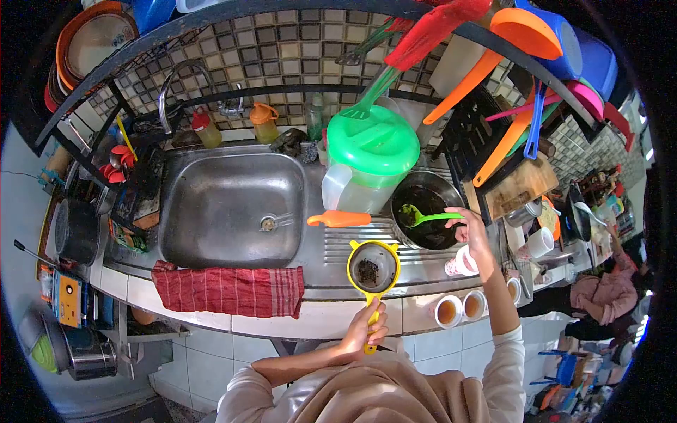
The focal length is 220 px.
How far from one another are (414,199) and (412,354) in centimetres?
121.2

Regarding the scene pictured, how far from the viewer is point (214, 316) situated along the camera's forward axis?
0.430m

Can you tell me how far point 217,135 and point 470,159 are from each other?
2.384 ft

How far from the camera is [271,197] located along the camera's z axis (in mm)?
698

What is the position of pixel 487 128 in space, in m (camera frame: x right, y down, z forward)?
(0.319, -0.181, 0.325)

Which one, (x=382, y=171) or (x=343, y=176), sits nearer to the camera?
(x=343, y=176)

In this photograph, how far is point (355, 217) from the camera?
1.253 feet

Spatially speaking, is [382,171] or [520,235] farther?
[520,235]

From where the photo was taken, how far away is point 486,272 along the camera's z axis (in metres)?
0.322

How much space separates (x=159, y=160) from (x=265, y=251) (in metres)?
0.512

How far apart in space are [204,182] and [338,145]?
60.4cm

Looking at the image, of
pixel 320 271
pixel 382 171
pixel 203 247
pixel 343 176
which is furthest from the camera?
pixel 203 247

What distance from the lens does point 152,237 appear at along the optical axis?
0.505m

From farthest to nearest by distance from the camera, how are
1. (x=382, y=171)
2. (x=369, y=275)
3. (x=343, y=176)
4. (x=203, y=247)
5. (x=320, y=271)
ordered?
1. (x=203, y=247)
2. (x=320, y=271)
3. (x=369, y=275)
4. (x=382, y=171)
5. (x=343, y=176)

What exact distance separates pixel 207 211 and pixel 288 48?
576mm

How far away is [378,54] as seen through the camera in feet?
1.305

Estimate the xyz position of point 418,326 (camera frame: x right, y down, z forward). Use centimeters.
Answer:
(21.1, 26.0, 44.2)

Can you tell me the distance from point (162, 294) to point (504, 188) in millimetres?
898

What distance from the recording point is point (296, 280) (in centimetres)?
47.2

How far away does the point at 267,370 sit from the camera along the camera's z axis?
1.050ft

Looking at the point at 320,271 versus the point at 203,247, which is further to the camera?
the point at 203,247

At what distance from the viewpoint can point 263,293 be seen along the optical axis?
0.457 meters

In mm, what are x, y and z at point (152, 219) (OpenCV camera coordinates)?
(-553, 6, 509)
